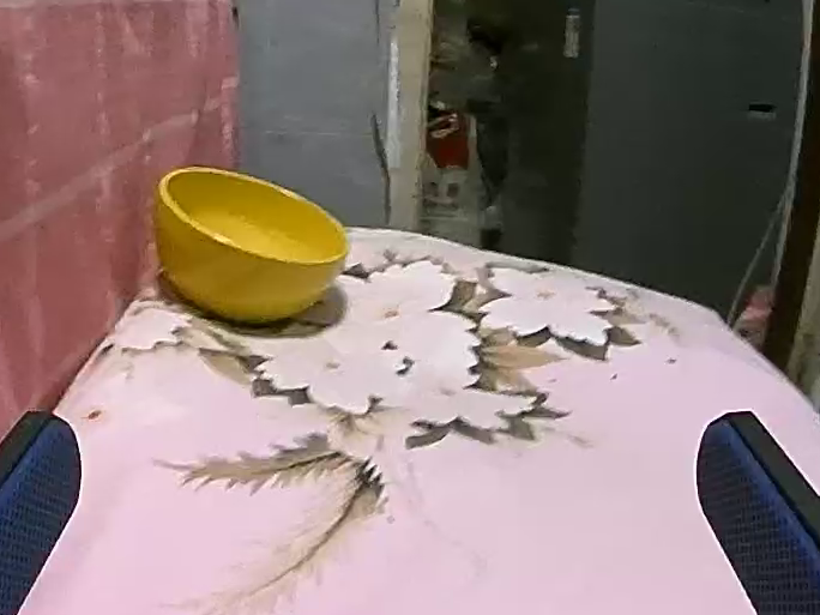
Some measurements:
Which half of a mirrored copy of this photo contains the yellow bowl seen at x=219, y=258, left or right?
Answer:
Right.
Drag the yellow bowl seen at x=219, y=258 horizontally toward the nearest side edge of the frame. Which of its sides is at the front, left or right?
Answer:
Left.
